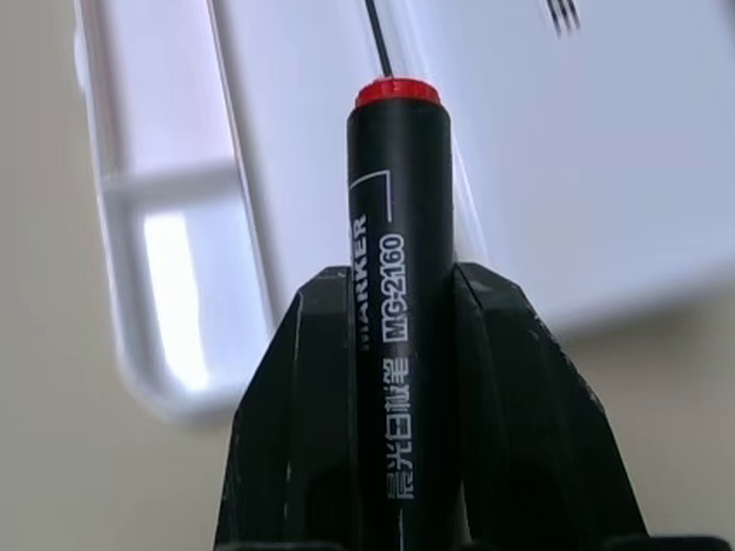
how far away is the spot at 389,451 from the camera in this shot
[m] About 0.098 metres.
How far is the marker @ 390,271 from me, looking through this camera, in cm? It's roughly 10.4 centimetres from the lens.
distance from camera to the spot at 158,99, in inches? Roughly 7.5 inches from the viewpoint.
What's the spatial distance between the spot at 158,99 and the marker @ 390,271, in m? They're about 0.118 metres apart.
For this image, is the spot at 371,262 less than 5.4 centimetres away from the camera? no
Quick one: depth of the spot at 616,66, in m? I'd estimate 0.154 metres.
